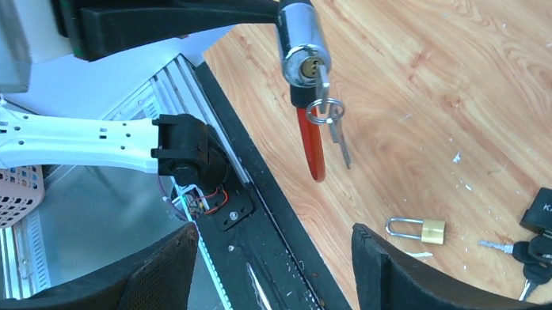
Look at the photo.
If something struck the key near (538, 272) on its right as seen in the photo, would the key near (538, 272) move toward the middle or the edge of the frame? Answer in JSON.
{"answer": "the middle"}

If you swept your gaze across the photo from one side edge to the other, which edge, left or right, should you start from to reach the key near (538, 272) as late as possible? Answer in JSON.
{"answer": "left"}

